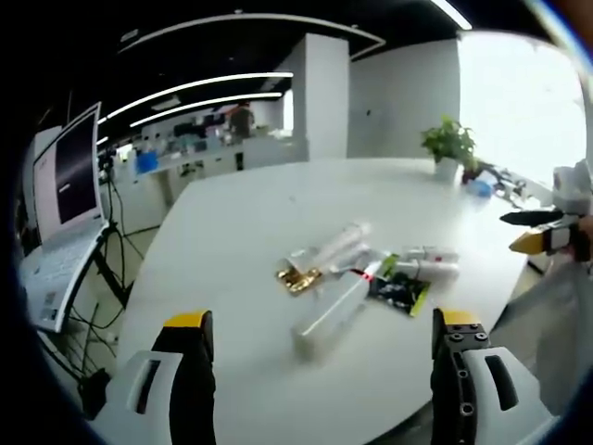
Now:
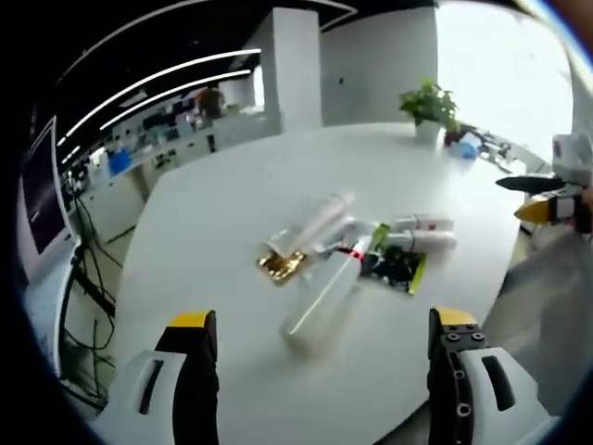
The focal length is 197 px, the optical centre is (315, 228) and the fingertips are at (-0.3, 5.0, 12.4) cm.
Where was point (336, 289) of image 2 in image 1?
[345, 305]
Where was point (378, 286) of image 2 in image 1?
[383, 306]
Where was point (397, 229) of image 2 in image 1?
[406, 258]
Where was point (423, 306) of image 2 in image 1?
[423, 327]
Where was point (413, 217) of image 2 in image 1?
[422, 249]
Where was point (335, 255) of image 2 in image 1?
[348, 275]
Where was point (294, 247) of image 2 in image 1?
[311, 265]
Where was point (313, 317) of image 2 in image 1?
[323, 324]
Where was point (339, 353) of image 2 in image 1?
[343, 361]
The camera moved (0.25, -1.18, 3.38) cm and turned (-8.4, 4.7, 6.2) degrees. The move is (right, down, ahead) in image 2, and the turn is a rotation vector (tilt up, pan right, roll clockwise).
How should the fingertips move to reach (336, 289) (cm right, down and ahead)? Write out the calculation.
Same point in image 1: (345, 305)
Lens distortion: too large to triangulate
Depth by eye ≈ 20.4 cm
Right of the camera ≈ 2.2 cm
Down from the camera ≈ 6.5 cm
Offset = (right, down, depth) − fingertips = (2.2, 6.5, 20.4) − (-0.3, 5.0, 12.4) = (2.5, 1.5, 8.0) cm
Between the fingers? no
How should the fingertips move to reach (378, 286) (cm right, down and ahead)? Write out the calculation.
Same point in image 1: (383, 306)
Lens distortion: too large to triangulate
Depth by eye ≈ 24.0 cm
Right of the camera ≈ 8.2 cm
Down from the camera ≈ 7.5 cm
Offset = (right, down, depth) − fingertips = (8.2, 7.5, 24.0) − (-0.3, 5.0, 12.4) = (8.5, 2.5, 11.6) cm
Between the fingers? no
